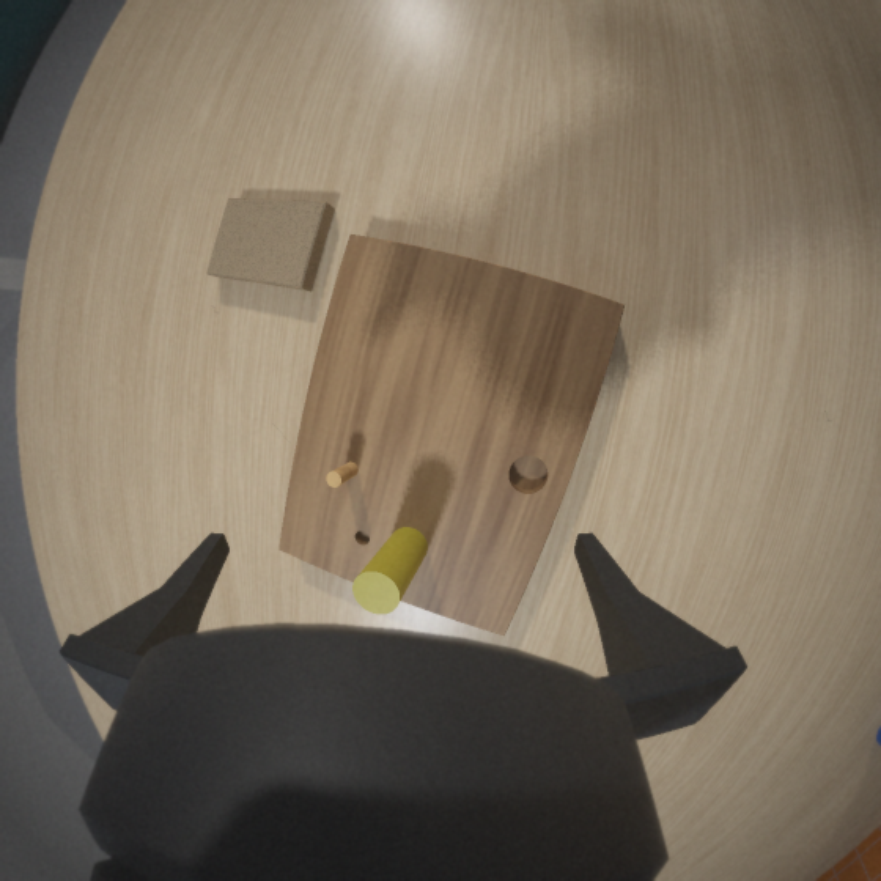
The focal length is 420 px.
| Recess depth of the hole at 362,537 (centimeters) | 0.4 cm |
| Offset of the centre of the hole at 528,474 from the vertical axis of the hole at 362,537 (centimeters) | 7.8 cm |
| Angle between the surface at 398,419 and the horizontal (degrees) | 0° |
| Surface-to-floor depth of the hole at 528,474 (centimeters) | 0.6 cm |
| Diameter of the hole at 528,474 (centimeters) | 1.6 cm |
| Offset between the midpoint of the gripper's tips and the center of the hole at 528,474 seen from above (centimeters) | 3.4 cm |
